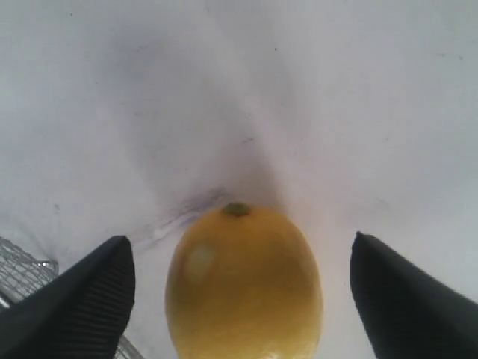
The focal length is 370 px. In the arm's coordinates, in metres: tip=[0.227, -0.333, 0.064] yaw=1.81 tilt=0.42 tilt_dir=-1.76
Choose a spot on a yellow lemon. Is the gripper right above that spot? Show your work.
Yellow lemon: pixel (243, 284)
Where the gripper would land: (242, 261)
Offset right in the picture: about 0.005 m
Offset up in the picture: about 0.000 m
Picture right, in the arm's axes = (cos(yaw), sin(yaw)) = (cos(1.81), sin(1.81)) = (-0.237, 0.972)
Picture up, in the arm's axes = (-sin(yaw), cos(yaw)) = (-0.972, -0.237)
Move = offset right * picture right + offset up * picture up = 0.005 * (-0.237, 0.972) + 0.000 * (-0.972, -0.237) = (-0.001, 0.005) m
Goal = tip + move = (0.227, -0.333) + (-0.001, 0.005) = (0.226, -0.328) m
Length of the move = sqrt((-0.001)^2 + 0.005^2) = 0.005 m
Lined up (within 0.02 m)? 0.005 < 0.02, so yes
